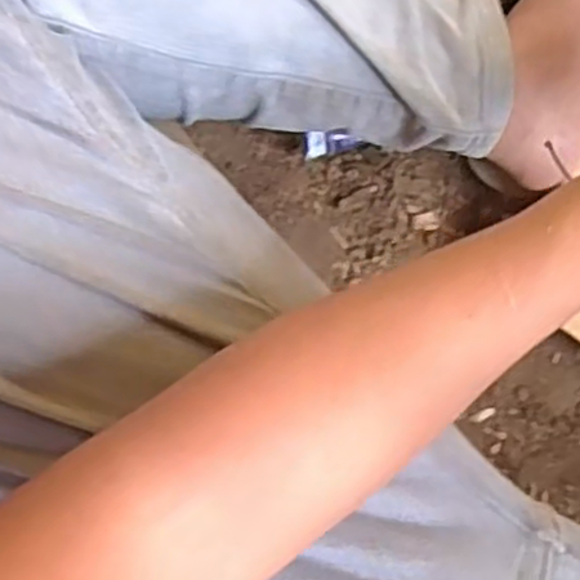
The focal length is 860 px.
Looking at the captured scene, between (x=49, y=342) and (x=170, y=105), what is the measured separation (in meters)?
0.149

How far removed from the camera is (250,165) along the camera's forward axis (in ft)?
1.999

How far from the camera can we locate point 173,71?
408 mm

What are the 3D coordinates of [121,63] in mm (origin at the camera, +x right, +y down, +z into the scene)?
(-76, -105, 403)

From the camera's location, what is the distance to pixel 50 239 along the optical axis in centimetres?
33.6

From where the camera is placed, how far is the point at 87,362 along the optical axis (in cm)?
34.3

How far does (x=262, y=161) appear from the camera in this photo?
61.0 centimetres

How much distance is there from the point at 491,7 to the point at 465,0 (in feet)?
0.050

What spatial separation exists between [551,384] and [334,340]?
0.347 m

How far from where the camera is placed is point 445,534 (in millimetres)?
338

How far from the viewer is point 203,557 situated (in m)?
0.247

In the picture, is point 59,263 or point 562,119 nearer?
point 59,263

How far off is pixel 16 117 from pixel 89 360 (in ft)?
0.308

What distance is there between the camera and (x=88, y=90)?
0.353 meters

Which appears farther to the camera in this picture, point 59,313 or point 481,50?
point 481,50

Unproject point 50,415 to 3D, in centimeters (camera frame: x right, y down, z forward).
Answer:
(-8.8, 4.6, 35.0)

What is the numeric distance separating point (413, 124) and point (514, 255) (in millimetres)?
190

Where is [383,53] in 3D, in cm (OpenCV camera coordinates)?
(4.9, -12.6, 44.6)

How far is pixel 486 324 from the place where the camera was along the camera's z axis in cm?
28.9

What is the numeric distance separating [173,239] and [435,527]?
0.151m
